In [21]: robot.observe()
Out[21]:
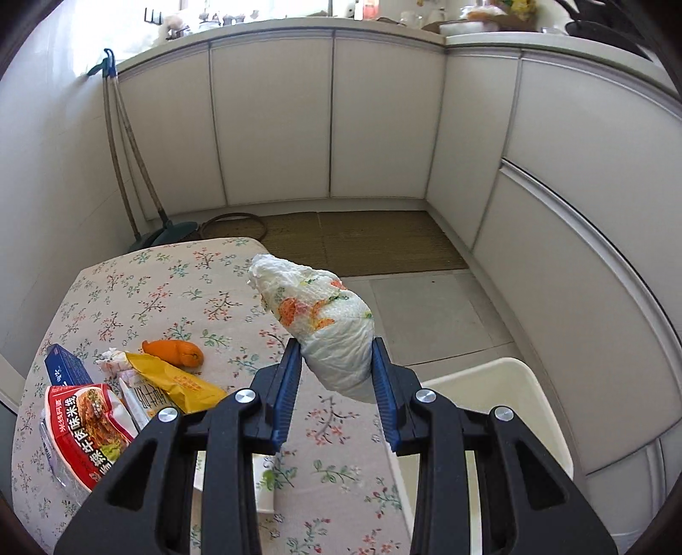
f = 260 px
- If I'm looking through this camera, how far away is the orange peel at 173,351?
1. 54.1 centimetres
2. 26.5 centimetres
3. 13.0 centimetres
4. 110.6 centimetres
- 2
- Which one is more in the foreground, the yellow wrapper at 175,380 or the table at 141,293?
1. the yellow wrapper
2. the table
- 1
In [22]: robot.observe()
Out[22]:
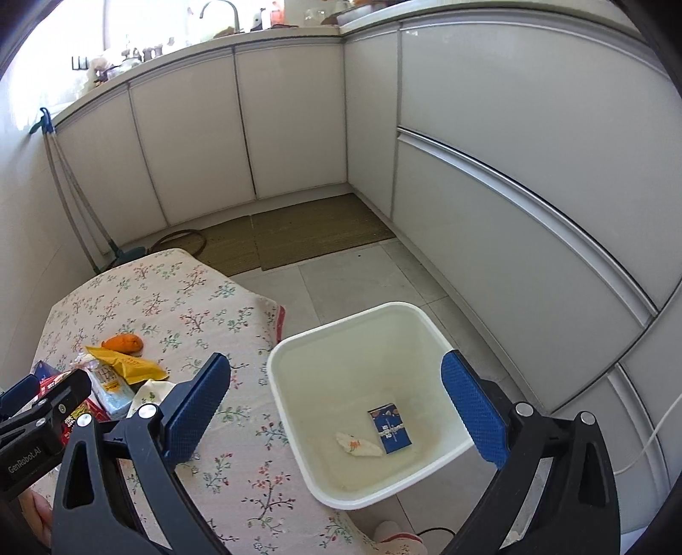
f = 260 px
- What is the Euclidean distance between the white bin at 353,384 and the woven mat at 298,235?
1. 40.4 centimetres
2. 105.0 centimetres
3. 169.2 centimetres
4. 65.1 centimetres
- 4
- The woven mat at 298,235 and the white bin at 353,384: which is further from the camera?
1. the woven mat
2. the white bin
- 1
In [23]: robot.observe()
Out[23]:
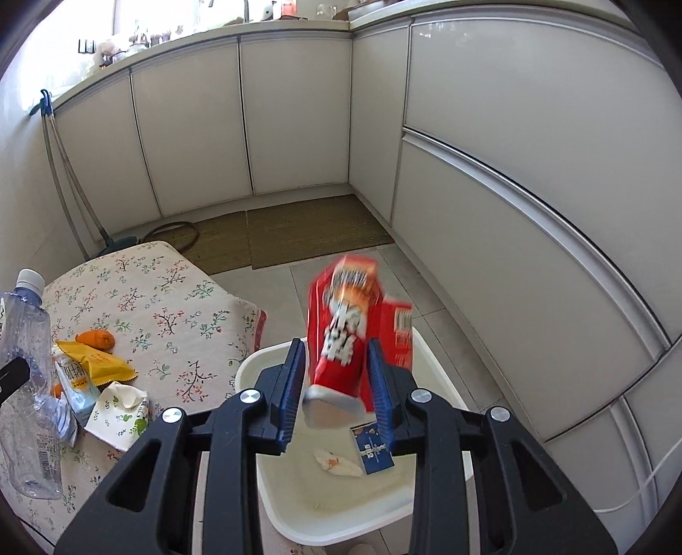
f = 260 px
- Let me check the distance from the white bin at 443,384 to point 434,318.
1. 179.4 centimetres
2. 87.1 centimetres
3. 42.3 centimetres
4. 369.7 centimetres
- 3
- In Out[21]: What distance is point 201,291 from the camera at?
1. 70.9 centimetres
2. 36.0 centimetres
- 2
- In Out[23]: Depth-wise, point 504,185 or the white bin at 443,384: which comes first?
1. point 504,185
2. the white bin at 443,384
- 2
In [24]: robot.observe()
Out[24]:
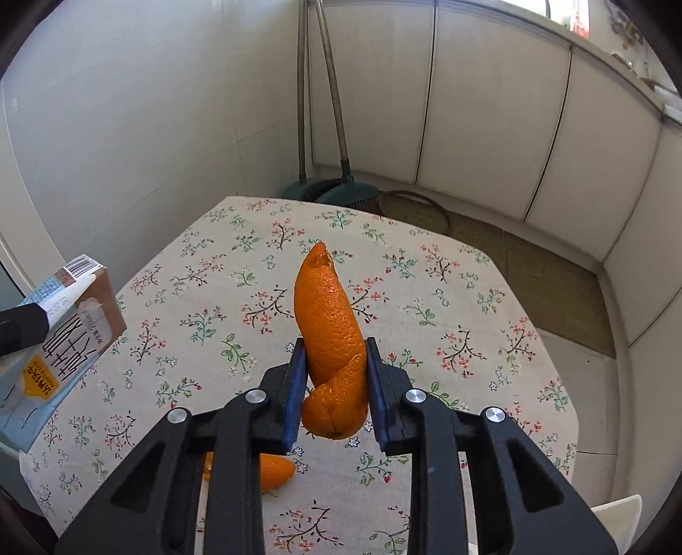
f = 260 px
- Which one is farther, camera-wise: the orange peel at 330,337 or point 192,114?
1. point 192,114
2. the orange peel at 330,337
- 1
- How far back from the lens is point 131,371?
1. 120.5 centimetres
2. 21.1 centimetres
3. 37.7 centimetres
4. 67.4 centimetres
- 2
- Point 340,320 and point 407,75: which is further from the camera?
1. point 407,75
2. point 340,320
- 1
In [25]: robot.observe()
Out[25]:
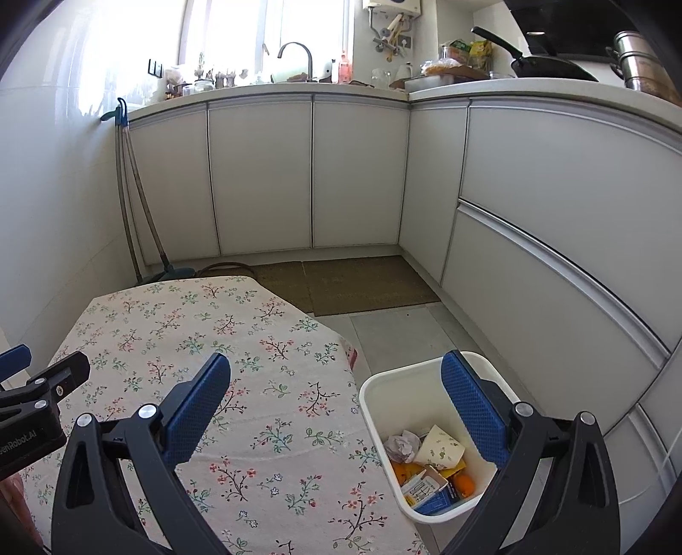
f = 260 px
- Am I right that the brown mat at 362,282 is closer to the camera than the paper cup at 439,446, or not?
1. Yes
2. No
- 2
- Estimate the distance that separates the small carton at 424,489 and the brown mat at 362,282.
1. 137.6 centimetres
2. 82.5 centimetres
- 2
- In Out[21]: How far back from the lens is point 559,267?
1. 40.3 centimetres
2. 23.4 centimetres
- 1
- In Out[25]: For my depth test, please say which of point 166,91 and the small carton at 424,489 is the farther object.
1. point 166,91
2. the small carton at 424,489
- 1
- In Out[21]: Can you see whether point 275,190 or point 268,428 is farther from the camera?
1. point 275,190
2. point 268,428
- 1
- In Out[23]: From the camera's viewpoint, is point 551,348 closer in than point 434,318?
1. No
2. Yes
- 2
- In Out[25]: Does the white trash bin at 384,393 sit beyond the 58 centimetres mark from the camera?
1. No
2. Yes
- 1
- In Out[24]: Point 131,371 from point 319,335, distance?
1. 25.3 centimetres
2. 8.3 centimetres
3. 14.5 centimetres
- 1
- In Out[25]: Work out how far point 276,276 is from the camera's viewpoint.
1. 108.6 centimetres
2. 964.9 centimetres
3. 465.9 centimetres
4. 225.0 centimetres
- 1
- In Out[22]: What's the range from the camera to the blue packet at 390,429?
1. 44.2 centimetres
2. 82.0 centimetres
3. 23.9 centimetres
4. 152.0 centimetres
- 1
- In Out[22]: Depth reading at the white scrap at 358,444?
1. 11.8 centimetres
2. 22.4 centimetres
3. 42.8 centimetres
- 3
